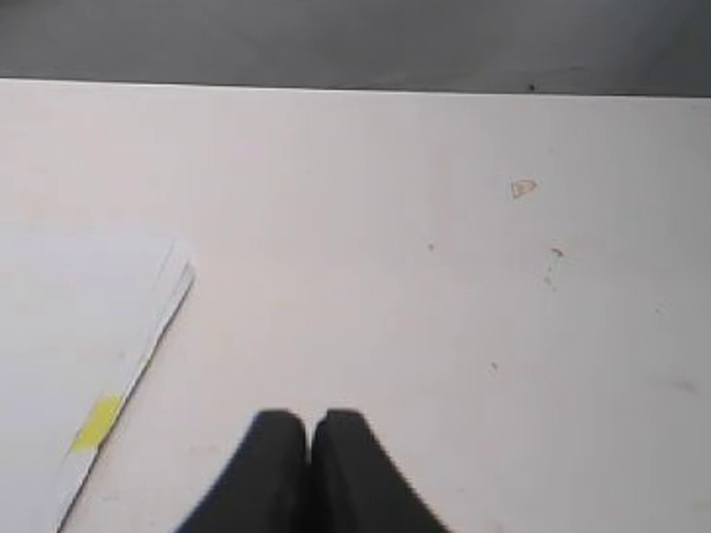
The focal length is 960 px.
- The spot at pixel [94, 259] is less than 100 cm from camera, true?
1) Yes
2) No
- 1)
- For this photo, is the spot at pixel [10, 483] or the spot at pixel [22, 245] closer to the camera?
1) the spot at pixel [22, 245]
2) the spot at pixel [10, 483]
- 2)
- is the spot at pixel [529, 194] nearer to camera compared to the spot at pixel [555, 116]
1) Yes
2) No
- 1)
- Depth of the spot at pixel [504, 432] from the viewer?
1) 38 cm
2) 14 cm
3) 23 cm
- 1)
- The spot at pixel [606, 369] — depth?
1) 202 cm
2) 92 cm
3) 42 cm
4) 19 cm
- 3)
